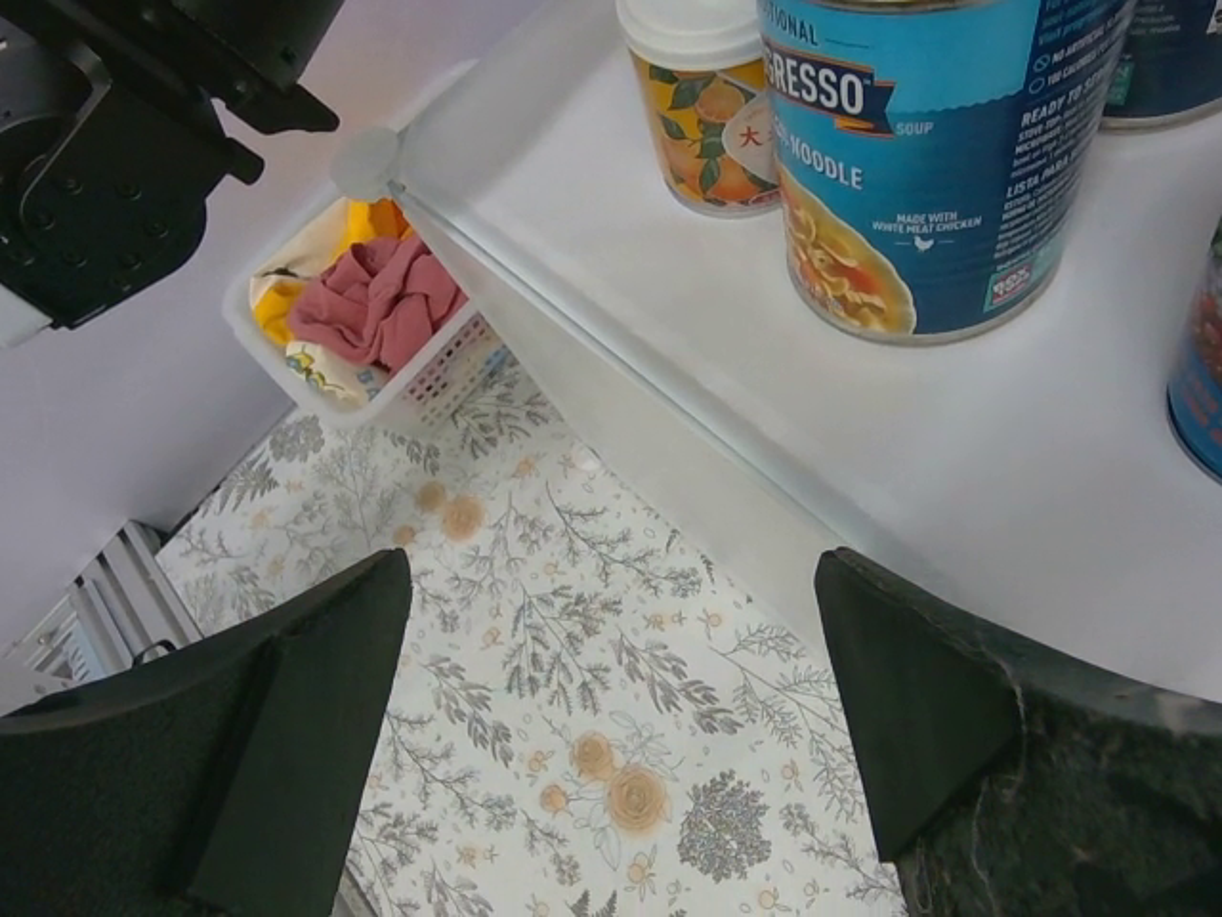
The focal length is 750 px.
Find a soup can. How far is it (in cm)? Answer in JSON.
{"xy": [936, 123], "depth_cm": 16.0}
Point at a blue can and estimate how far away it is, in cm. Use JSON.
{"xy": [1194, 392], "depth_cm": 17.9}
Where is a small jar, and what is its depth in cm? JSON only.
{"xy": [697, 52], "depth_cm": 21.4}
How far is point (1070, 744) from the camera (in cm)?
6.6
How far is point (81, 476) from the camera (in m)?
0.698
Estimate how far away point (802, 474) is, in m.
0.218
